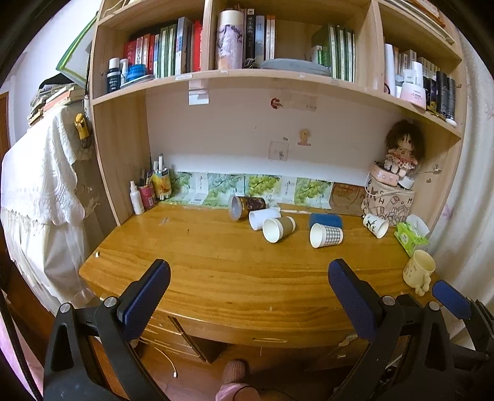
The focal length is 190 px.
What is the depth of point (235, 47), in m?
0.31
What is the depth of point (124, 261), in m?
0.44
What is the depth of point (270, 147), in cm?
67.6
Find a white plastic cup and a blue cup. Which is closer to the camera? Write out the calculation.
White plastic cup: pixel (323, 236), depth ≈ 48.7 cm
Blue cup: pixel (333, 220), depth ≈ 55.6 cm
Comparison: 48.7 < 55.6
Closer: white plastic cup
